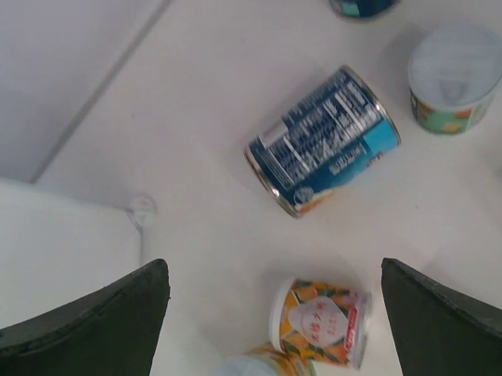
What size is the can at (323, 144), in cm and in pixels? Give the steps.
Actual size ≈ 10.9 cm
Edges: (268, 190), (377, 100)
Size in pixels = √((377 − 268)² + (190 − 100)²) = 141 px
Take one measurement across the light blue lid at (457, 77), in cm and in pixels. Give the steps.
Actual size ≈ 6.5 cm
Edges: (457, 23), (457, 109)
Size in pixels = 109 − 23 = 86 px
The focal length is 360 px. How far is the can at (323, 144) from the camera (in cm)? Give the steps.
Depth = focal length × actual size ÷ size in pixels = 360 × 10.9 ÷ 141 = 27.8 cm
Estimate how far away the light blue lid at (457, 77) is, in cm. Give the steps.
Depth = focal length × actual size ÷ size in pixels = 360 × 6.5 ÷ 86 = 27.2 cm
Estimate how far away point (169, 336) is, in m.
0.405
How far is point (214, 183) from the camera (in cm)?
41.0
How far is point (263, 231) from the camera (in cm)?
38.1
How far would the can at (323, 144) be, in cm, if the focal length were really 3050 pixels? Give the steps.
Depth = focal length × actual size ÷ size in pixels = 3050 × 10.9 ÷ 141 = 235.8 cm
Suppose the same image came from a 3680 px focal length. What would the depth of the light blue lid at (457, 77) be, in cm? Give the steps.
Depth = focal length × actual size ÷ size in pixels = 3680 × 6.5 ÷ 86 = 278.1 cm
